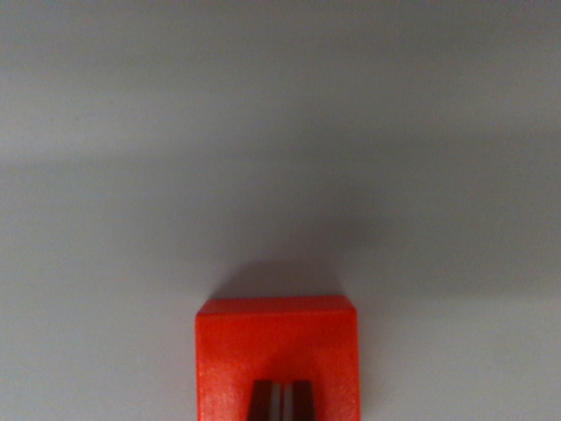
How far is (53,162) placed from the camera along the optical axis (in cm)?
15.9

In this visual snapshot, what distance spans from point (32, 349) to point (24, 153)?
5.8 cm

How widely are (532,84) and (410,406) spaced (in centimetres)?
10.4

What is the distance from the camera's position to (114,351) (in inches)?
6.39

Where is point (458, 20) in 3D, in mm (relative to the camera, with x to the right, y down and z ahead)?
(51, -58, 159)

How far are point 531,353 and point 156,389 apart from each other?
115 mm

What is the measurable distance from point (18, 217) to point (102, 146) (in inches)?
1.28

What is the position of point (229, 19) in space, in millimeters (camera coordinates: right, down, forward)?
(-16, -57, 158)

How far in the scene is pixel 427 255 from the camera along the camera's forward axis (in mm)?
163

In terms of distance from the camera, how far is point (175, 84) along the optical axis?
158mm

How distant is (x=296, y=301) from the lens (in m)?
0.158

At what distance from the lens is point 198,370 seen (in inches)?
5.72

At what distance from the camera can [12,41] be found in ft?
0.513

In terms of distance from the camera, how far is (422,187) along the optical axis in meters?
0.162

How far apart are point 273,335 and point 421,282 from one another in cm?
5.0

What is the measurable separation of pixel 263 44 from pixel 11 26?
73 mm

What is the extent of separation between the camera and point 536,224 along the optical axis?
0.164m

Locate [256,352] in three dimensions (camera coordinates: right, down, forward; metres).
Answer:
(-0.008, 0.037, 0.145)
